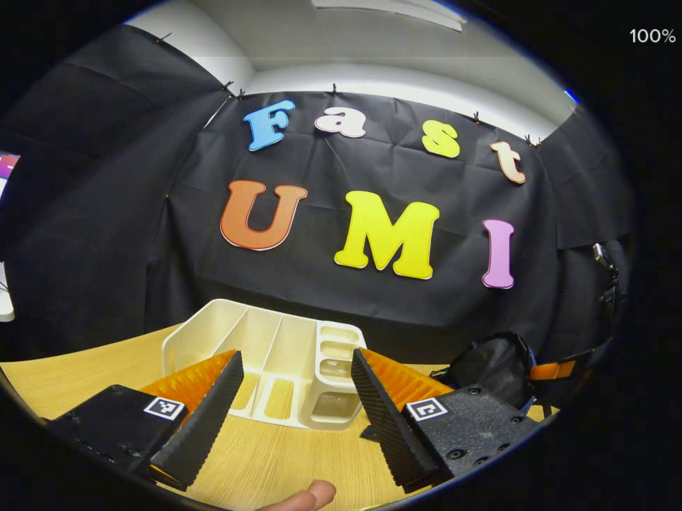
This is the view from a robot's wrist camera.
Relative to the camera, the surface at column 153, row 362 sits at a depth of 11 in.
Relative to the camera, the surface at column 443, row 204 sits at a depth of 30 in.
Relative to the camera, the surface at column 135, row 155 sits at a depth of 18 in.
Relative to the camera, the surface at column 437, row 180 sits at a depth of 31 in.
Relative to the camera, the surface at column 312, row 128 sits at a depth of 32 in.
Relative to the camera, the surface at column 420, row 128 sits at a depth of 32 in.
